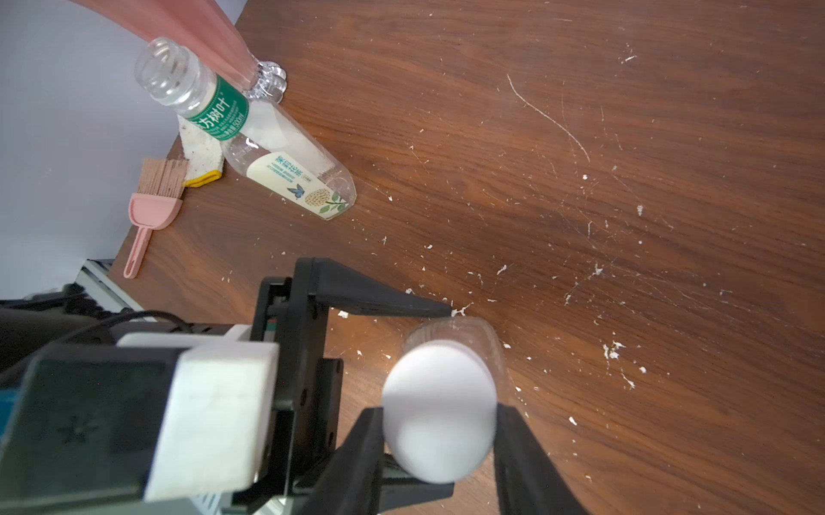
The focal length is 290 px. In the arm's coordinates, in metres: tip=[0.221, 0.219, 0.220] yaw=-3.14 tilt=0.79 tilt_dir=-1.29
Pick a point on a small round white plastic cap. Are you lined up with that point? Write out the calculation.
Small round white plastic cap: at (439, 398)
Where the gripper would land if lowered straight down: (430, 422)
Gap right in the picture ≈ 0.003 m
Gap up in the picture ≈ 0.007 m
Picture right, in the arm's axes = (cos(yaw), sin(yaw)) = (cos(-3.14), sin(-3.14)) = (-1.000, -0.002)
Picture up, in the arm's axes = (-sin(yaw), cos(yaw)) = (0.002, -1.000)
Move = gap right × picture right + gap up × picture up = 0.003 × (-1.000, -0.002) + 0.007 × (0.002, -1.000) = (-0.003, -0.007) m
Target = tip + move = (0.221, 0.219) + (-0.003, -0.007) = (0.218, 0.212) m
Length of the move = √((-0.003)² + (-0.007)²) = 0.008 m
Lined up (within 0.02 m)? 0.008 < 0.02, so yes
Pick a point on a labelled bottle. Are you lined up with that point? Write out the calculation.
Labelled bottle: at (273, 152)
Where the gripper would land if lowered straight down: (430, 422)
Gap right in the picture ≈ -0.168 m
Gap up in the picture ≈ 0.181 m
Picture right, in the arm's axes = (cos(yaw), sin(yaw)) = (cos(-3.14), sin(-3.14)) = (-1.000, -0.002)
Picture up, in the arm's axes = (-sin(yaw), cos(yaw)) = (0.002, -1.000)
Move = gap right × picture right + gap up × picture up = -0.168 × (-1.000, -0.002) + 0.181 × (0.002, -1.000) = (0.168, -0.181) m
Target = tip + move = (0.221, 0.219) + (0.168, -0.181) = (0.389, 0.038) m
Length of the move = √(0.168² + (-0.181)²) = 0.247 m
Lined up (within 0.02 m)? 0.247 ≥ 0.02, so no
